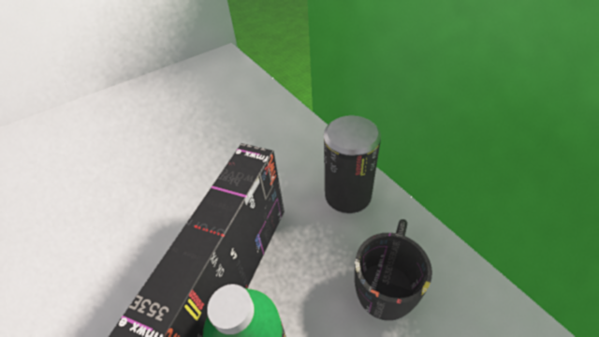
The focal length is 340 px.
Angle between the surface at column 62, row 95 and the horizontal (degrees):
90 deg
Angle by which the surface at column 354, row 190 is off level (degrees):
90 deg
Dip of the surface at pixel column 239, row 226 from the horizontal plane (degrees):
90 deg
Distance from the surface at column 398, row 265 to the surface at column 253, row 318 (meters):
0.206 meters
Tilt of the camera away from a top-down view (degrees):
42 deg
